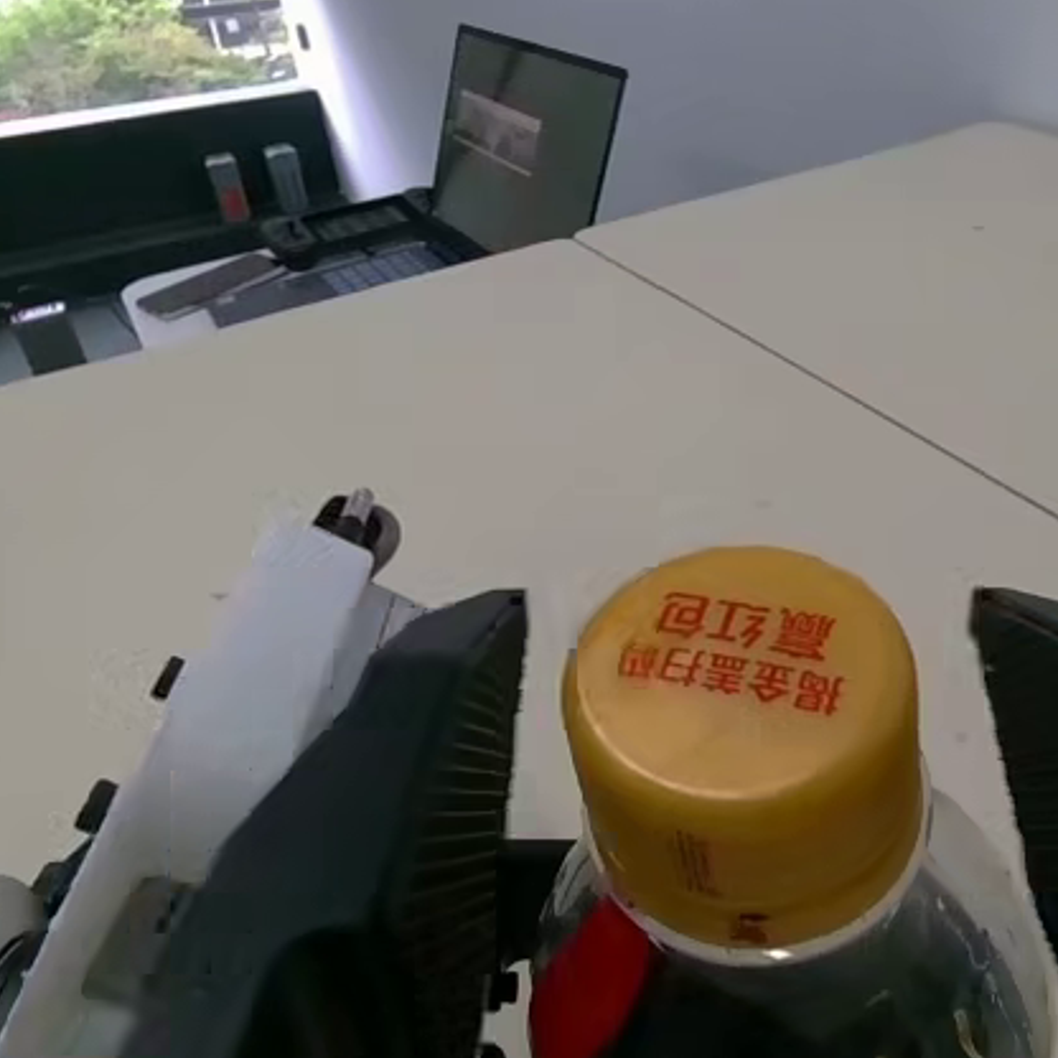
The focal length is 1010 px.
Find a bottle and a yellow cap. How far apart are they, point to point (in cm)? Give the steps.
Bottle: at (792, 944), depth ≈ 8.2 cm
Yellow cap: at (741, 690), depth ≈ 8.0 cm
Difference across the image ≈ 2.2 cm
Depth difference = 8.2 - 8.0 = 0.2 cm
Total distance = sqrt(difference across the image^2 + depth difference^2) = sqrt(2.2^2 + 0.2^2) = 2.2 cm
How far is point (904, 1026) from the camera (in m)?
0.094
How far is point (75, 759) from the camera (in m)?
0.303
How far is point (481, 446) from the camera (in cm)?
43.8
